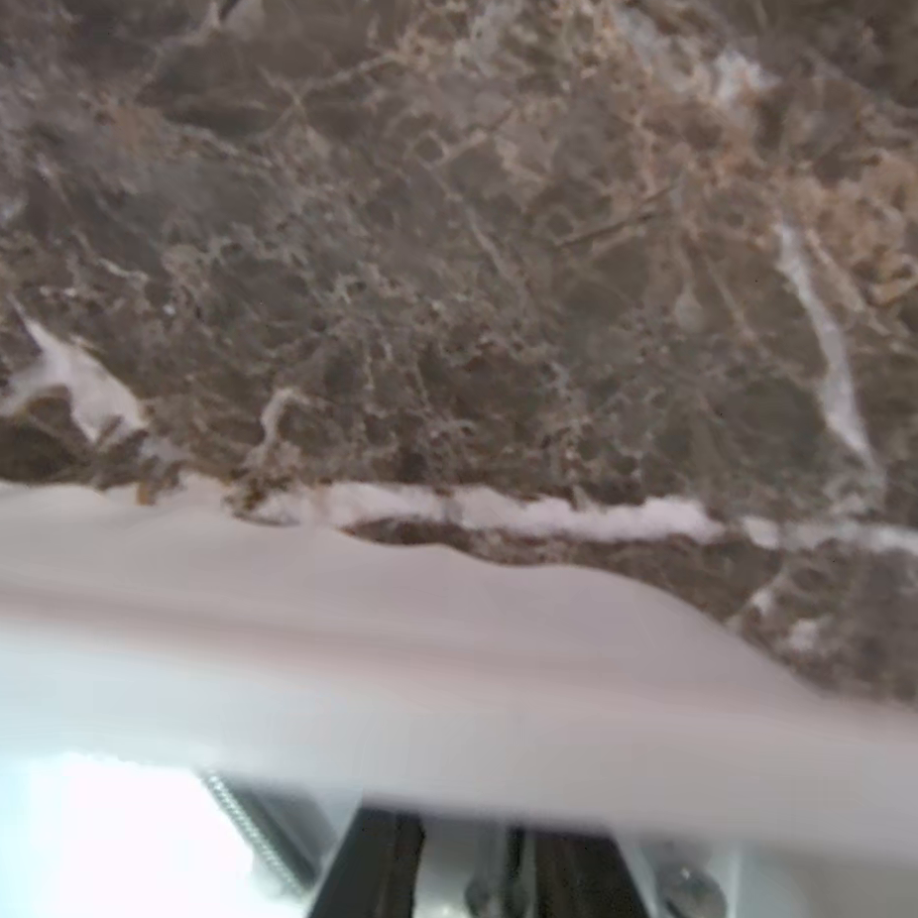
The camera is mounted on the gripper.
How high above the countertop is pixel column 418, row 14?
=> It's 0.0 centimetres up.
